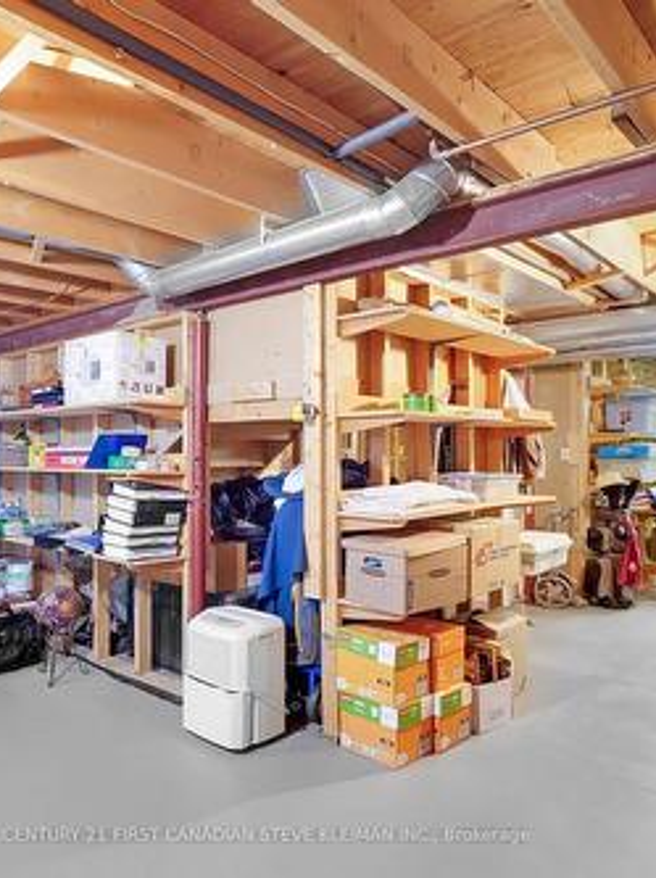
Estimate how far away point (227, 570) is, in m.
3.95
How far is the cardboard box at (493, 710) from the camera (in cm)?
341.2
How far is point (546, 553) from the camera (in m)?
4.27
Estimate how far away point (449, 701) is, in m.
3.19
